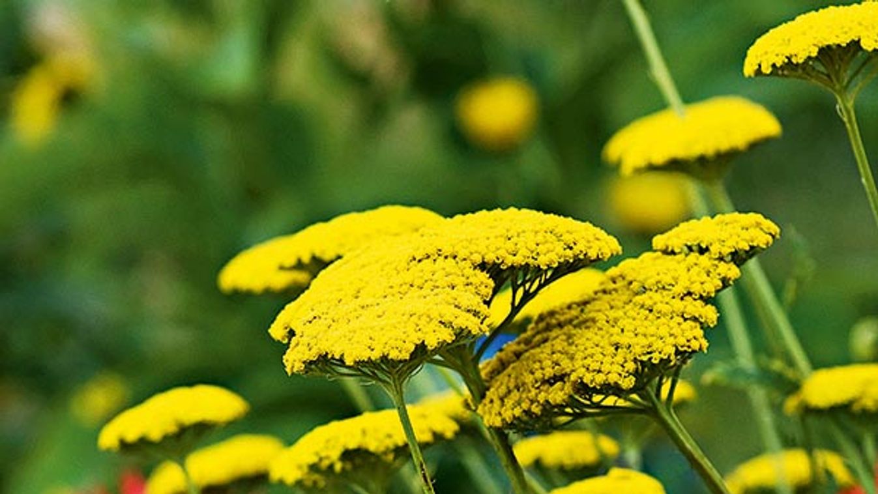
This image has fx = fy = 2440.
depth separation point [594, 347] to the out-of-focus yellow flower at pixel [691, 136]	19cm
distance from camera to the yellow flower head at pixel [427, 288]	78cm
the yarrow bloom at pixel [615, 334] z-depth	78cm
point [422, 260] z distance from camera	80cm
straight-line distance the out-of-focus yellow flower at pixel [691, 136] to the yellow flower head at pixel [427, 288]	22cm
